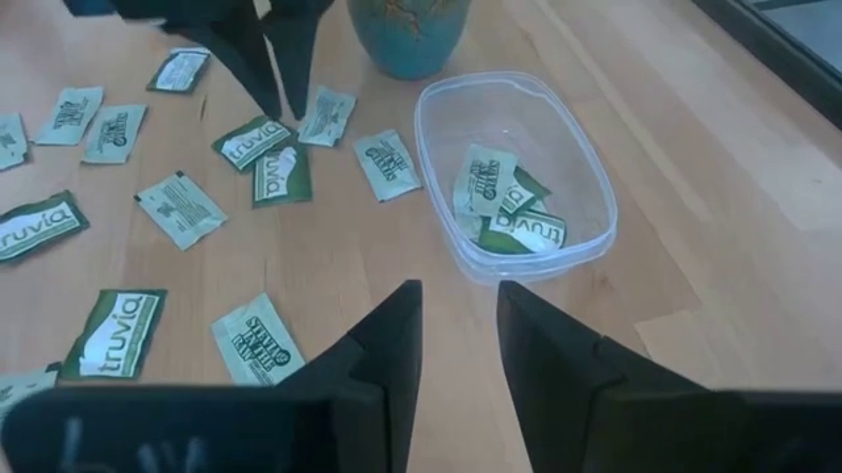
To get to the pale packet near (384, 157) in this view, which way must the green packet near (107, 355) slide, left or right? Answer: Right.
To get to the pale packet near (384, 157), what vertical direction in the photo does the green packet near (107, 355) need to move in? Answer: Up.
